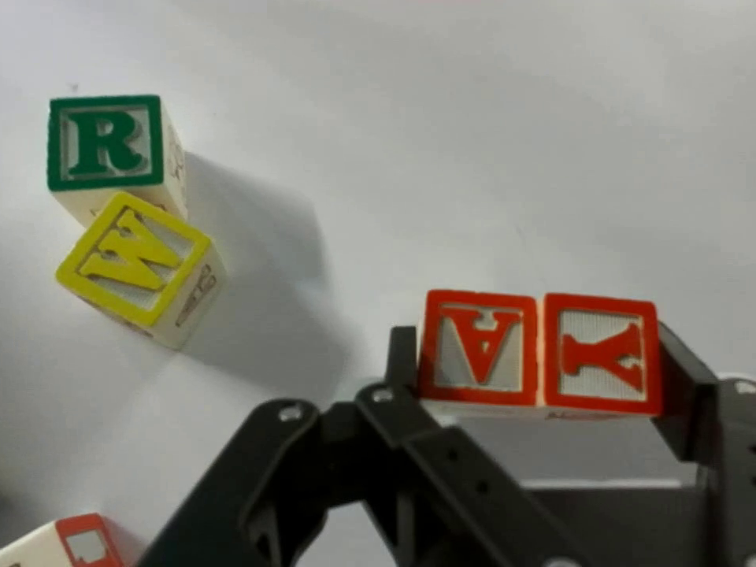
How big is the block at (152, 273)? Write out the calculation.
True size ≈ 3.8 cm
Opposite edges: (86, 230), (207, 308)
Size in the image = √((207 − 86)² + (308 − 230)²) = 144 px
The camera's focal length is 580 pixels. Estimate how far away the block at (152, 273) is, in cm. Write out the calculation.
Depth = focal length × true size ÷ size in the image = 580 × 3.8 ÷ 144 = 15.3 cm
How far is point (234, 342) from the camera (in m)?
0.18
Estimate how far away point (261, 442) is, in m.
0.11
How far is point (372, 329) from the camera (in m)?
0.19
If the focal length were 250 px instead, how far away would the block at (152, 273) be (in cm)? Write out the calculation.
Depth = focal length × true size ÷ size in the image = 250 × 3.8 ÷ 144 = 6.6 cm
